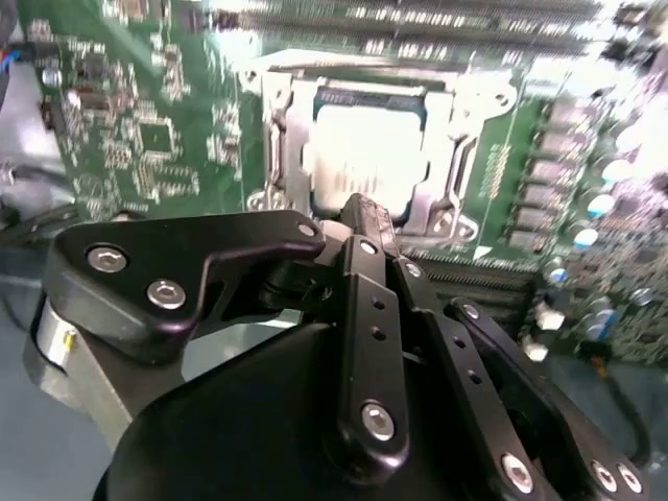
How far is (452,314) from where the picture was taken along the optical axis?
12.0 cm

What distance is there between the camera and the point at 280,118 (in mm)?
163

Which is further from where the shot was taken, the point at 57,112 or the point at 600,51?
the point at 57,112

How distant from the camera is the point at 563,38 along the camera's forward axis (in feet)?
0.447

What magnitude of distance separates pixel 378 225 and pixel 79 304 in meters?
0.098

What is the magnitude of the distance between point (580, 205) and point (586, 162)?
1.8 centimetres

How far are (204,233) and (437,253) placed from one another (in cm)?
12.3

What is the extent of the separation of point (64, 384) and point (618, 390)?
0.704 ft

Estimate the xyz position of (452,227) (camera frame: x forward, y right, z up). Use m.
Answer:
(0.177, 0.051, 0.009)

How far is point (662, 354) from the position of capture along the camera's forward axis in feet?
0.656

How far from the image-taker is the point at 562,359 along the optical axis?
0.208 metres

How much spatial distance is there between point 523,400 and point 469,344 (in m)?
0.020

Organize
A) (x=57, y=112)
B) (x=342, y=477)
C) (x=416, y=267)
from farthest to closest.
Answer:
(x=57, y=112)
(x=416, y=267)
(x=342, y=477)

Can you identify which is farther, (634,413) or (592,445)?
(634,413)

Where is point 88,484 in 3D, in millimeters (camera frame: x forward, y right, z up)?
(147, -88, -85)

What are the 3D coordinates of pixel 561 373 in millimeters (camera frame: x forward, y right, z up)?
(200, 112, -62)

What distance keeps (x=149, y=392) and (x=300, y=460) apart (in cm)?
2.7

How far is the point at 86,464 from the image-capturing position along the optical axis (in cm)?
15.2

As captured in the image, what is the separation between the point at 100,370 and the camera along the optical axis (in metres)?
0.067

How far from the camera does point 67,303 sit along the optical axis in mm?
70

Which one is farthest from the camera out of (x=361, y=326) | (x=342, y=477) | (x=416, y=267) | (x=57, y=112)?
(x=57, y=112)

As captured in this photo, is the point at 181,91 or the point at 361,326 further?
the point at 181,91

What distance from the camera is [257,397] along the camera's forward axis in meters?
0.068
